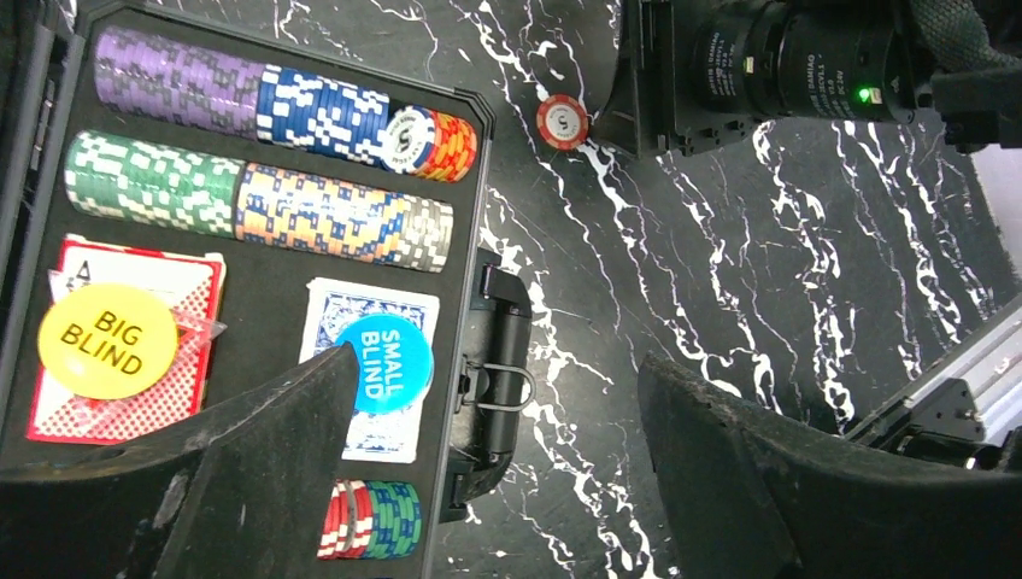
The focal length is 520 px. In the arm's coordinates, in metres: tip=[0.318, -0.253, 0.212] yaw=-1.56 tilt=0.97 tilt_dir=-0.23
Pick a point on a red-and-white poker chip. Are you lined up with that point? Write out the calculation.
Red-and-white poker chip: at (562, 120)
Going straight down, the gripper lands at: (415, 341)
Offset right in the image ≈ 0.115 m
Offset up in the image ≈ 0.154 m
Image right, in the arm's axes = (cos(yaw), sin(yaw)) = (cos(-1.56), sin(-1.56)) = (0.011, -1.000)
Image up, in the arm's axes = (-sin(yaw), cos(yaw)) = (1.000, 0.011)
Move = offset right · image right + offset up · image up = 0.115 · (0.011, -1.000) + 0.154 · (1.000, 0.011) = (0.155, -0.113) m
New position = tip + move = (0.318, -0.253) + (0.155, -0.113) = (0.473, -0.366) m
Distance to move = √(0.155² + (-0.113)²) = 0.192 m
Lined up (within 0.02 m)? 0.192 ≥ 0.02, so no
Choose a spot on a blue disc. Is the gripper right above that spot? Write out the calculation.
Blue disc: at (385, 337)
Going straight down, the gripper lands at: (415, 341)
Offset right in the image ≈ -0.016 m
Offset up in the image ≈ 0.002 m
Image right, in the arm's axes = (cos(yaw), sin(yaw)) = (cos(-1.56), sin(-1.56)) = (0.011, -1.000)
Image up, in the arm's axes = (-sin(yaw), cos(yaw)) = (1.000, 0.011)
Move = offset right · image right + offset up · image up = -0.016 · (0.011, -1.000) + 0.002 · (1.000, 0.011) = (0.002, 0.016) m
New position = tip + move = (0.318, -0.253) + (0.002, 0.016) = (0.320, -0.237) m
Distance to move = √(0.002² + 0.016²) = 0.016 m
Lined up (within 0.02 m)? 0.016 < 0.02, so yes
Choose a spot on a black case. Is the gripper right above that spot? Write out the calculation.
Black case: at (54, 101)
Going straight down, the gripper lands at: (415, 341)
Offset right in the image ≈ -0.165 m
Offset up in the image ≈ 0.110 m
Image right, in the arm's axes = (cos(yaw), sin(yaw)) = (cos(-1.56), sin(-1.56)) = (0.011, -1.000)
Image up, in the arm's axes = (-sin(yaw), cos(yaw)) = (1.000, 0.011)
Move = offset right · image right + offset up · image up = -0.165 · (0.011, -1.000) + 0.110 · (1.000, 0.011) = (0.108, 0.166) m
New position = tip + move = (0.318, -0.253) + (0.108, 0.166) = (0.426, -0.087) m
Distance to move = √(0.108² + 0.166²) = 0.198 m
Lined up (within 0.02 m)? 0.198 ≥ 0.02, so no
